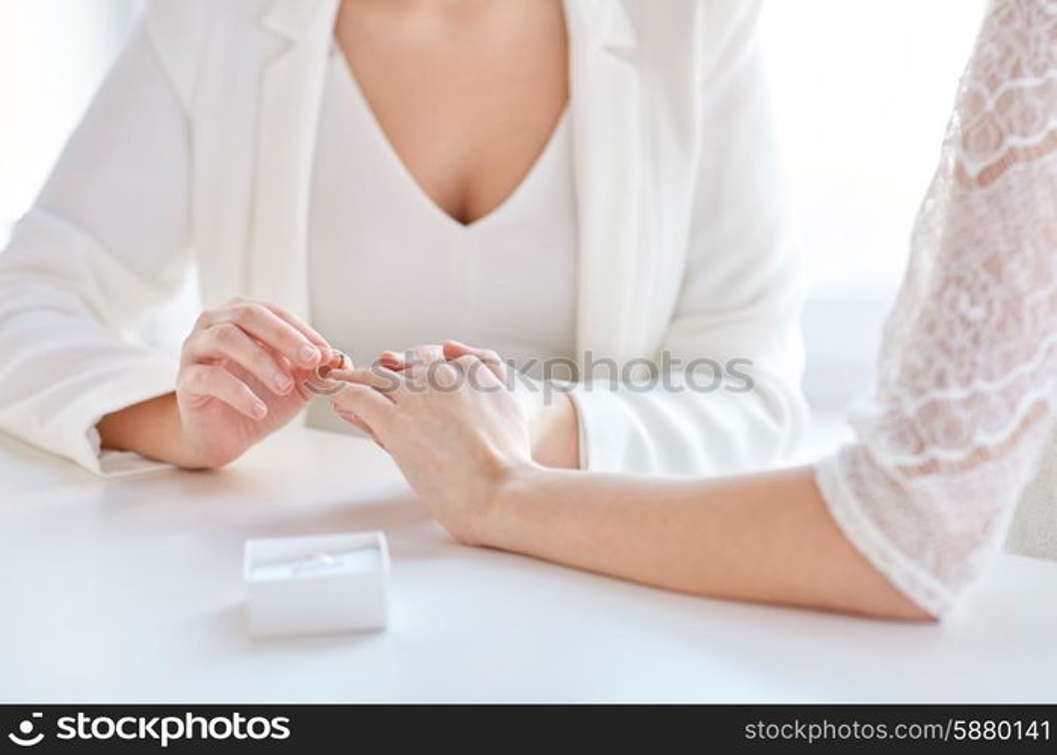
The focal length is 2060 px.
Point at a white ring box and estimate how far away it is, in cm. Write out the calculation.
Location: (317, 583)
Edge pixels: (246, 591), (388, 577)
Size in the image = sqrt((388 - 246)^2 + (591 - 577)^2) = 143 px
Actual size ≈ 6.9 cm
Distance = focal length * actual size / size in the image = 2060 * 6.9 / 143 = 99.4 cm
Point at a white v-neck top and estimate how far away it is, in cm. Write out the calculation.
Location: (432, 249)
Edge pixels: (311, 189), (574, 313)
Size in the image = sqrt((574 - 311)^2 + (313 - 189)^2) = 291 px
Actual size ≈ 21.7 cm
Distance = focal length * actual size / size in the image = 2060 * 21.7 / 291 = 153.6 cm
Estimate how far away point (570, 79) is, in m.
1.529
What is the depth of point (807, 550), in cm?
101.1
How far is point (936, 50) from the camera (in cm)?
182.4
